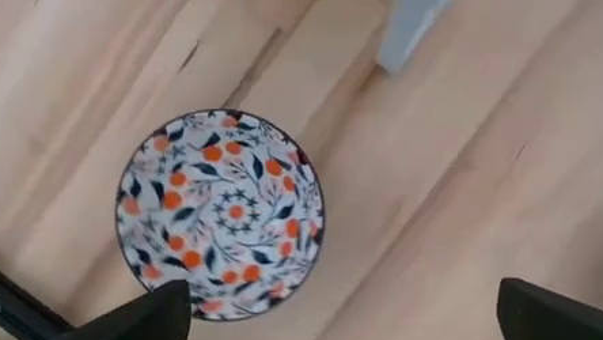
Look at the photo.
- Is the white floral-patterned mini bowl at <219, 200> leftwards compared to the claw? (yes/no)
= Yes.
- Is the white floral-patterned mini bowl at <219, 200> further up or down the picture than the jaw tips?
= Up.
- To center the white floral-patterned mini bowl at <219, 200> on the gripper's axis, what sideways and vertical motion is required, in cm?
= left: 7.1; down: 2.9
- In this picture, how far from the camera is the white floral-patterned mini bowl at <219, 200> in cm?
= 29.4
